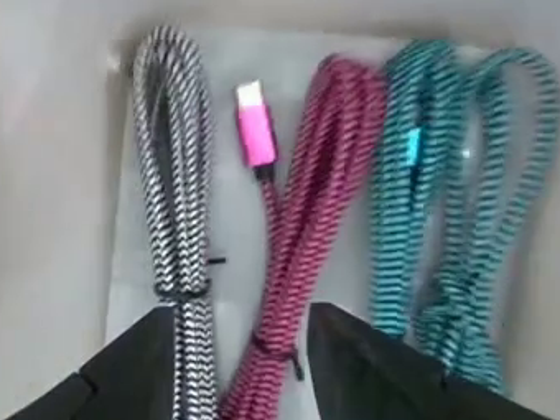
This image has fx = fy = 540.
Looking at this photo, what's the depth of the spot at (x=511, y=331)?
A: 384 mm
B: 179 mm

B

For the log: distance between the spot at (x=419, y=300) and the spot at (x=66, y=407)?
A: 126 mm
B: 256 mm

A

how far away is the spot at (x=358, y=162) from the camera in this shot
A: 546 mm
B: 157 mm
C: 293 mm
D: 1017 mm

B

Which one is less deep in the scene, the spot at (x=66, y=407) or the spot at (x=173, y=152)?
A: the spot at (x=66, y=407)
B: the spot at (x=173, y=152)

A

